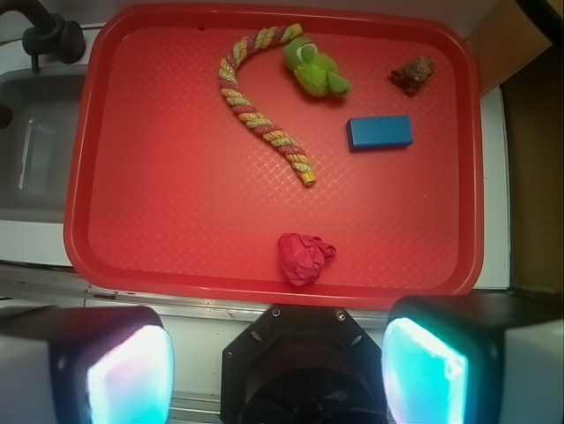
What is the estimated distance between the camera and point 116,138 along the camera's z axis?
302mm

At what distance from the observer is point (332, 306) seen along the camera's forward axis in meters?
0.271

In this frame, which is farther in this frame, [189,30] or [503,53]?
[189,30]

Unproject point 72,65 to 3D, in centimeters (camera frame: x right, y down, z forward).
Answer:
(-22.6, -17.3, 31.5)

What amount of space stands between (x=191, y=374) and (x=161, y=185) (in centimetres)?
19.1

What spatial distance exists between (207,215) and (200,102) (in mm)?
121

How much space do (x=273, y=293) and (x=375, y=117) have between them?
19.8cm

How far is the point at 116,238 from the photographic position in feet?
0.959

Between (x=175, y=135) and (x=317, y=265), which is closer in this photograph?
(x=317, y=265)

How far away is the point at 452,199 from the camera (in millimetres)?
289

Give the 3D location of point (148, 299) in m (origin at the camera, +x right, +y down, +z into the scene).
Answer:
(-0.119, 0.083, 0.287)

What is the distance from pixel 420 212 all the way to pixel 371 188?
2.18 inches

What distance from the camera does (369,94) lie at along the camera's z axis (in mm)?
303

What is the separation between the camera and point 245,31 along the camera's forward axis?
1.024 ft

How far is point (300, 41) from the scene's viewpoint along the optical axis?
0.279 metres

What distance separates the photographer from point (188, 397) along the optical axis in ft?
0.910

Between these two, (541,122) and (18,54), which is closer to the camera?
(541,122)

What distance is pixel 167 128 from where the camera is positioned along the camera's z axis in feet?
0.989

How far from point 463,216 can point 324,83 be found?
0.630 ft

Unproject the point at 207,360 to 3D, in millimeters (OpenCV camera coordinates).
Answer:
(-59, 142, 281)

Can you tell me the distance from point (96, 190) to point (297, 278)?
0.738 ft
